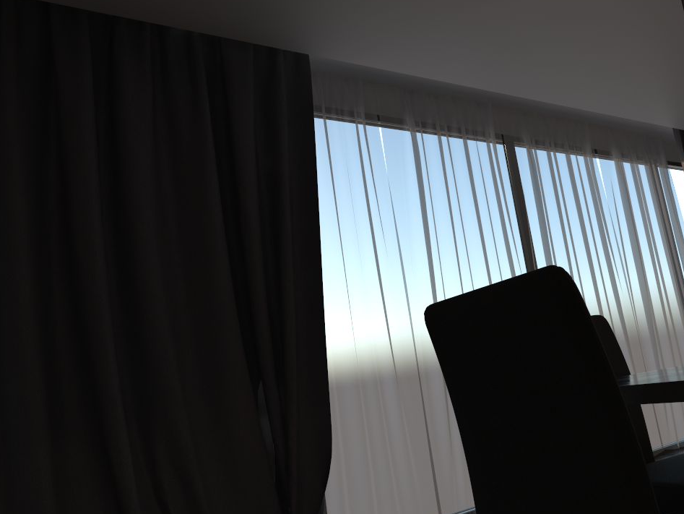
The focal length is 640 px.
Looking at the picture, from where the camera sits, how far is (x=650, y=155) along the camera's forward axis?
5.48 meters

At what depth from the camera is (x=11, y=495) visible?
7.66 feet

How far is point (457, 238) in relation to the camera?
408 cm

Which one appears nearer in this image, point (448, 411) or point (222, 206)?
point (222, 206)

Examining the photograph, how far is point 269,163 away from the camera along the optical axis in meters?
3.32

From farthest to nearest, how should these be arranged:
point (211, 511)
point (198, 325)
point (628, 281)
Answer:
point (628, 281) > point (198, 325) > point (211, 511)

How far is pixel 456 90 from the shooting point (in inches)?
166

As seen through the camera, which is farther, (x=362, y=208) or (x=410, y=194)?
(x=410, y=194)

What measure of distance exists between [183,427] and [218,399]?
0.21m

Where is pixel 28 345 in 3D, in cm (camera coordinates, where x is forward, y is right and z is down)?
(246, -114, 32)

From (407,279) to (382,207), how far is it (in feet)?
1.51

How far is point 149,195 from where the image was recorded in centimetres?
290

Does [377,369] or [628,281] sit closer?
[377,369]

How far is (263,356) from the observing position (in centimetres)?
304

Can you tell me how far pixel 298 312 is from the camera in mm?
3247

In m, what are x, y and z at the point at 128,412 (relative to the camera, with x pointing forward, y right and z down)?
(2.71, -0.87, 0.63)

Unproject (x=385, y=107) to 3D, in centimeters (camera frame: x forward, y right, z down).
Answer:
(401, 28, -95)

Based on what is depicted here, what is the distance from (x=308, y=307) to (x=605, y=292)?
2.60m

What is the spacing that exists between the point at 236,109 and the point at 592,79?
7.26 feet

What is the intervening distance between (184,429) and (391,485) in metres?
1.22

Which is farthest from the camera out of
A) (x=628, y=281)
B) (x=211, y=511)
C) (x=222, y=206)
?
(x=628, y=281)

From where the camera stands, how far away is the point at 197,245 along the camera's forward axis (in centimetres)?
299

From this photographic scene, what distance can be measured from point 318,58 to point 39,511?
257cm
